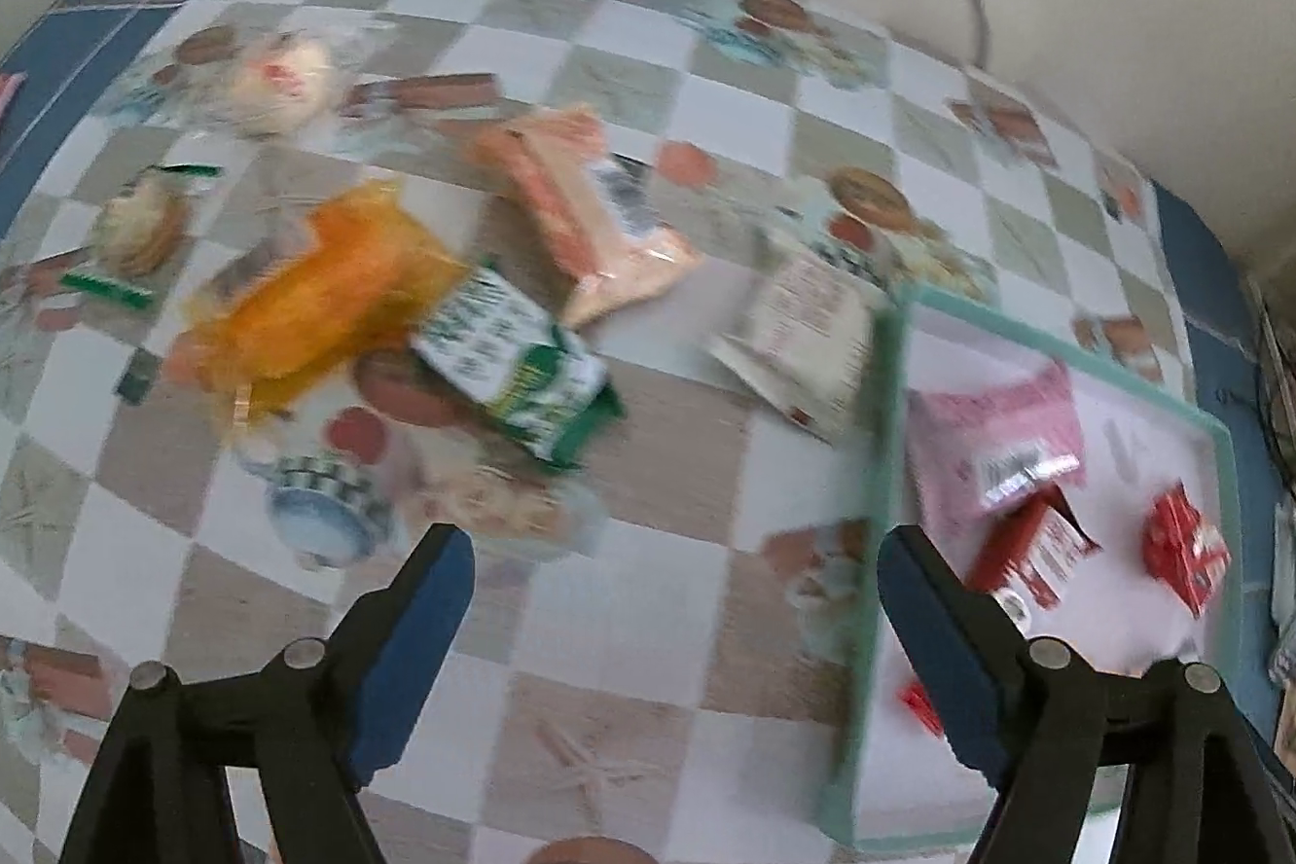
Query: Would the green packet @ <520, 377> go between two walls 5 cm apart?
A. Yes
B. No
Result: A
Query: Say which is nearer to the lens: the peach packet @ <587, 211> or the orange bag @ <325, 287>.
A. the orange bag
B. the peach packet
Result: A
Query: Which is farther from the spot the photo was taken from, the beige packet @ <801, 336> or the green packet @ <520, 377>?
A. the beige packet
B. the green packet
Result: A
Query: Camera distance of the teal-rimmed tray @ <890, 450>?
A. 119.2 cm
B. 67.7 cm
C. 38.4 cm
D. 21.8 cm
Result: D
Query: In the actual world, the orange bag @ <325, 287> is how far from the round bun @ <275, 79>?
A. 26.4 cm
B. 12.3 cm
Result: B
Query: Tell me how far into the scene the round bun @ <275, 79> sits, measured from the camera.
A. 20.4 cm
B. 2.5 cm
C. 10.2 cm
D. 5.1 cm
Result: A
